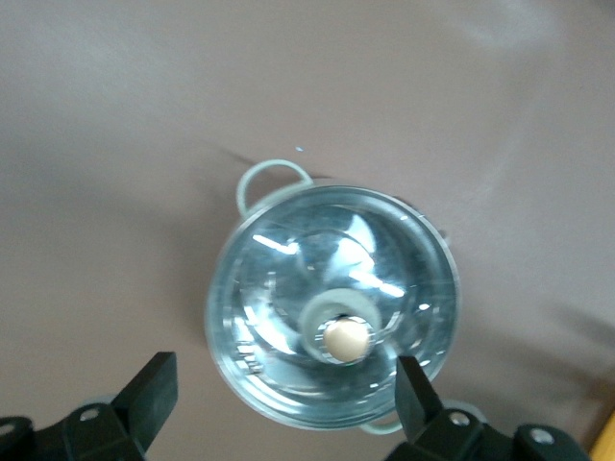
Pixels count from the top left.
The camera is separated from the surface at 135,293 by 46.4 cm.
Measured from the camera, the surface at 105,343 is 47.0 cm away.
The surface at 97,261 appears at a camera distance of 45.4 cm.
